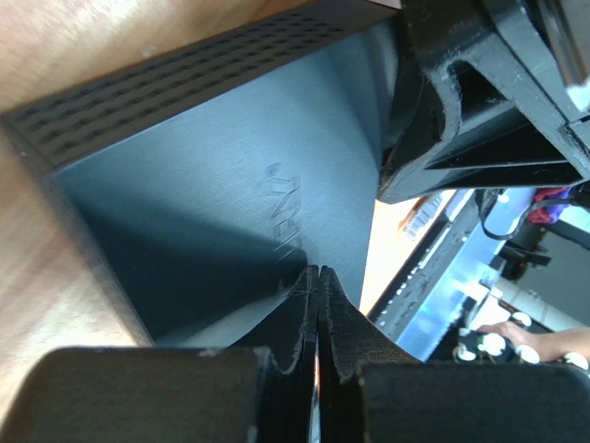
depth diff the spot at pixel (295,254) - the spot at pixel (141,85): 50 mm
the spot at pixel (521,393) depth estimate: 30 mm
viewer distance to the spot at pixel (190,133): 80 mm
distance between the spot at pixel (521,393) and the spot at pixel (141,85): 84 mm
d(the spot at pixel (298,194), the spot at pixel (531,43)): 72 mm
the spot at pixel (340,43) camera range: 99 mm
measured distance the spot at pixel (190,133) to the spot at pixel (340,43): 46 mm
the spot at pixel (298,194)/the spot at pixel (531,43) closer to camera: The spot at pixel (531,43)
